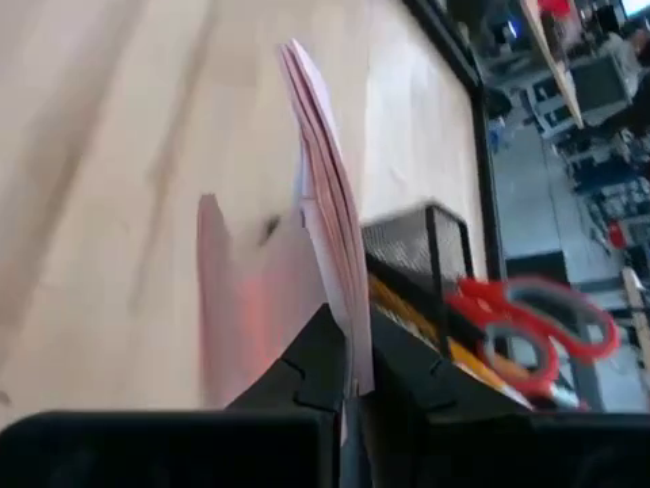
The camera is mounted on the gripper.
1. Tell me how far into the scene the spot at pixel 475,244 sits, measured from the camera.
63.0 centimetres.
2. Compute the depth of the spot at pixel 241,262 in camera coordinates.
28.2 centimetres.
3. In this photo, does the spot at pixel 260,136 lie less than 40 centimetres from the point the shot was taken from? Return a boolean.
True
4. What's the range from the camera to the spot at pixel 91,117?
22.2 centimetres.
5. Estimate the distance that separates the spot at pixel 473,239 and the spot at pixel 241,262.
43.1 centimetres.
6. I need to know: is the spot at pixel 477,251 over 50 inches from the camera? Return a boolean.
False
